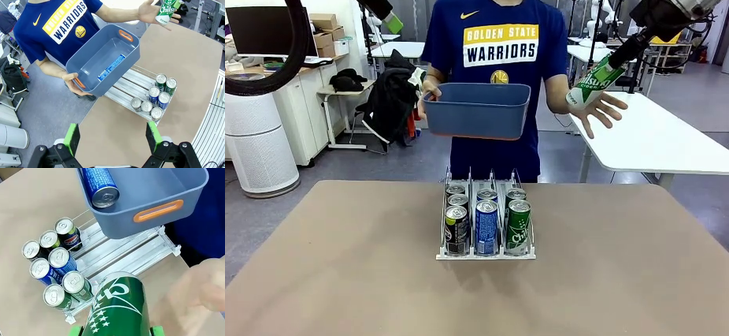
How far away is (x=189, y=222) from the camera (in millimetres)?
593

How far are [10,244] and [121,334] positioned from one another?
69.4 centimetres

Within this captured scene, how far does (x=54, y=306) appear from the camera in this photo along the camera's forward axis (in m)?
0.449

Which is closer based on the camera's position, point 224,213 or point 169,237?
point 224,213

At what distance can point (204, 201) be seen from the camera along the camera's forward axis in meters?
0.507

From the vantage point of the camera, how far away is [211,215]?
509 millimetres

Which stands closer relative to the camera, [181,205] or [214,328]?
[181,205]

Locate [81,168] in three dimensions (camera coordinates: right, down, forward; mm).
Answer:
(-58, -161, 384)

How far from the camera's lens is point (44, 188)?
0.772m

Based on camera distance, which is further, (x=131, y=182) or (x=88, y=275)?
(x=88, y=275)

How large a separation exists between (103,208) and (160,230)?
301 millimetres

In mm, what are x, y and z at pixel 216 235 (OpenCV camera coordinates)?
(284, -52, 537)

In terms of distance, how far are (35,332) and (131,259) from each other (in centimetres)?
35.7

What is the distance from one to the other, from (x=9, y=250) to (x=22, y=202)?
20.2 centimetres

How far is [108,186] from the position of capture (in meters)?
0.341

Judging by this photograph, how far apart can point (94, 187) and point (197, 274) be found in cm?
21.2

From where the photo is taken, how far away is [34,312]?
0.586m

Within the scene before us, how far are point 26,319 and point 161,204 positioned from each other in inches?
20.16

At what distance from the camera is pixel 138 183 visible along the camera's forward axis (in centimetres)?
40.9

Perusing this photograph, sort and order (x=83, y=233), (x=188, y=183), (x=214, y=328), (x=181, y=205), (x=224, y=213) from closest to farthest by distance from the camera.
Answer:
(x=181, y=205) < (x=188, y=183) < (x=224, y=213) < (x=214, y=328) < (x=83, y=233)

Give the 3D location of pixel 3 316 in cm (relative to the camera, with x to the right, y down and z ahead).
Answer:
(-34.7, 19.6, 59.2)

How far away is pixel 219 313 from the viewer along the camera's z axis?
531 mm

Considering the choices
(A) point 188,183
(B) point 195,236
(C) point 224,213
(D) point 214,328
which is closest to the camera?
(A) point 188,183
